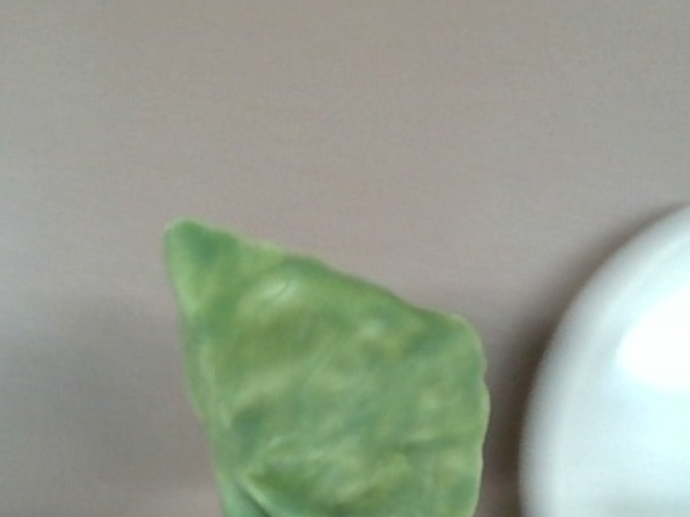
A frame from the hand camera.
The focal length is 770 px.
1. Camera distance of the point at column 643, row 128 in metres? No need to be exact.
Depth: 0.29m.
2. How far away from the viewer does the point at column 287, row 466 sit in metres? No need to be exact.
It's 0.12m away.
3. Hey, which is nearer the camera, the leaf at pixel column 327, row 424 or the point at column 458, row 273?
Going with the leaf at pixel column 327, row 424.
